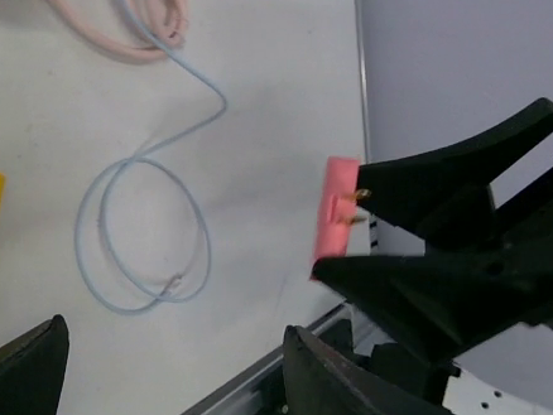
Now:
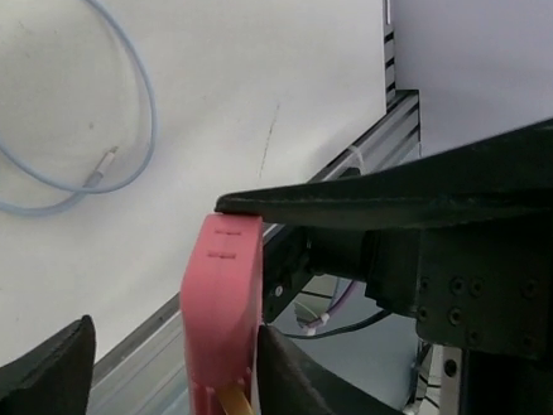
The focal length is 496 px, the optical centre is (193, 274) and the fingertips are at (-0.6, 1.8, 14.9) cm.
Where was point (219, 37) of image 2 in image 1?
[254, 215]
